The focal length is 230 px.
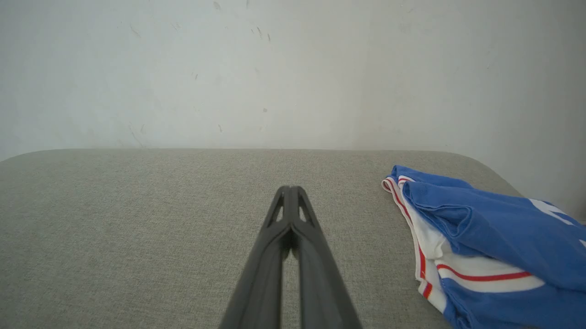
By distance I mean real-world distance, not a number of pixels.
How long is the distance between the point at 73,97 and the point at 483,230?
0.893m

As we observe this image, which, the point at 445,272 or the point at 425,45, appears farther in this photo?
the point at 425,45

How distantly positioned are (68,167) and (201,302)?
42.6 cm

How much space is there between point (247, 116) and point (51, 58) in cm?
52.3

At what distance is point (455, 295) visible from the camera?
16.9cm

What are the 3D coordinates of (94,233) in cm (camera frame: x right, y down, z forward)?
(-22.8, 8.1, 25.3)

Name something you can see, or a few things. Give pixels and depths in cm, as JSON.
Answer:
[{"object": "garment", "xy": [485, 238], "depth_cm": 18.0}]

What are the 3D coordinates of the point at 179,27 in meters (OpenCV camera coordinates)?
(-0.236, -0.288, 0.470)

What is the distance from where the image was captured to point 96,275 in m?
0.209

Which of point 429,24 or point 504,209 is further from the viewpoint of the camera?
point 429,24

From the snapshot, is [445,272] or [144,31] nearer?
[445,272]

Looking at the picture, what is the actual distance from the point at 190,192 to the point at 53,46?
23.39 inches

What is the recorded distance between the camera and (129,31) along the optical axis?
1.592ft

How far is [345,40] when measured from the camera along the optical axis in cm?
44.7

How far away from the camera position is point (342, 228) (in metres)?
0.252

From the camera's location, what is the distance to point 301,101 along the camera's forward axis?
523mm

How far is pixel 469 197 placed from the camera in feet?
0.849

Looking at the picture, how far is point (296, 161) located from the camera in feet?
1.307
